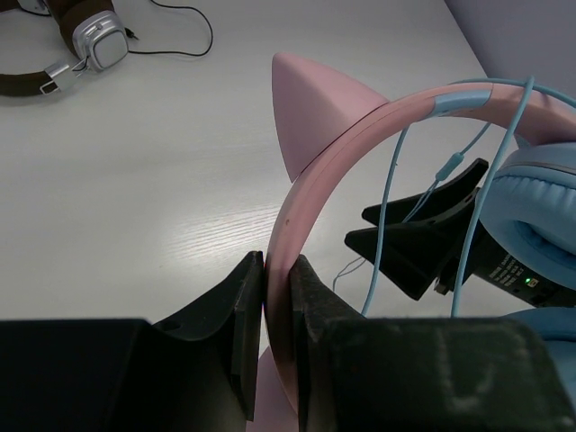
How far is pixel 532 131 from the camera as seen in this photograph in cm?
14.3

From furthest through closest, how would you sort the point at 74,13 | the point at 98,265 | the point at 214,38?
the point at 214,38
the point at 74,13
the point at 98,265

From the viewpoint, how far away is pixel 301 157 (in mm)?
132

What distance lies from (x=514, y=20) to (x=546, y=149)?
0.729m

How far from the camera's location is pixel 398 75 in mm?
650

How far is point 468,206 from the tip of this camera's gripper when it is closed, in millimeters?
166

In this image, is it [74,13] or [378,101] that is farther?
[74,13]

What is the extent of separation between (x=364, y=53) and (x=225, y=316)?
0.669m

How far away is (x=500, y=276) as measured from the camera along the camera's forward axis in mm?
271

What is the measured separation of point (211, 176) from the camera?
0.465 m

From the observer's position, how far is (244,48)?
560 mm

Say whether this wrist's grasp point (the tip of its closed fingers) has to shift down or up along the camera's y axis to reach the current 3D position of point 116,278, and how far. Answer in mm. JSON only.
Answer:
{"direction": "down", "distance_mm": 47}

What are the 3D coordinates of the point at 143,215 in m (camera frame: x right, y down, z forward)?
(-0.176, -0.007, 0.421)

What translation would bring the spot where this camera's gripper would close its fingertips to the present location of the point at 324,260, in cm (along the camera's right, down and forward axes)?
(5.1, 3.7, 32.3)

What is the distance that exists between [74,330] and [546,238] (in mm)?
181

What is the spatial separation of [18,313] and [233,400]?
0.383 m

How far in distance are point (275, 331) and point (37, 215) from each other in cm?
38.3

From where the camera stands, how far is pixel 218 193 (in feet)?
1.508

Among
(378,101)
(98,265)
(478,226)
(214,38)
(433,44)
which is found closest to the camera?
(378,101)

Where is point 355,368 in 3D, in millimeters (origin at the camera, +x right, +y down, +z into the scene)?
(6, 13, 31)

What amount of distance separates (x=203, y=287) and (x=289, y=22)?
0.481 meters

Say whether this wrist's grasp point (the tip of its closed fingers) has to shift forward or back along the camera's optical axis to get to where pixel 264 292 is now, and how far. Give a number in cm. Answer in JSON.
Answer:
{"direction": "back", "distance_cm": 2.3}

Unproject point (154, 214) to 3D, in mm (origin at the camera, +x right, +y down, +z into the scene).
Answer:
(-165, -8, 425)

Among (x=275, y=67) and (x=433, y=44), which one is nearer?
(x=275, y=67)

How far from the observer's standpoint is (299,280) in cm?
10.9

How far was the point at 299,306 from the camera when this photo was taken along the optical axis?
88 millimetres

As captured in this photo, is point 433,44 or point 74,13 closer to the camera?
point 74,13
